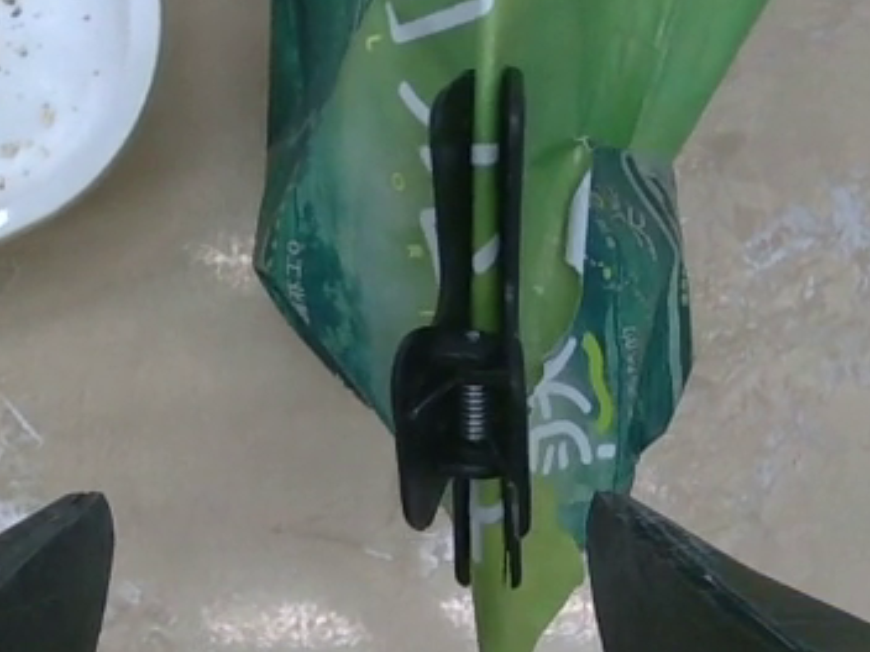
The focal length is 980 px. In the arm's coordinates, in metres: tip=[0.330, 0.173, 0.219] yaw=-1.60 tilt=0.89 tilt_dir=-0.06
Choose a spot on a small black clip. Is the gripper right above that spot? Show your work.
Small black clip: pixel (460, 386)
Going straight down, the gripper lands at: (336, 457)
Offset right in the picture ≈ 0.018 m
Offset up in the picture ≈ 0.020 m
Picture right, in the arm's axes = (cos(yaw), sin(yaw)) = (cos(-1.60), sin(-1.60)) = (-0.029, -1.000)
Picture up, in the arm's axes = (-sin(yaw), cos(yaw)) = (1.000, -0.029)
Move = offset right × picture right + offset up × picture up = 0.018 × (-0.029, -1.000) + 0.020 × (1.000, -0.029) = (0.019, -0.019) m
New position = tip + move = (0.330, 0.173) + (0.019, -0.019) = (0.349, 0.154) m
Distance to move = √(0.019² + (-0.019)²) = 0.027 m
Lined up (within 0.02 m)? 0.027 ≥ 0.02, so no
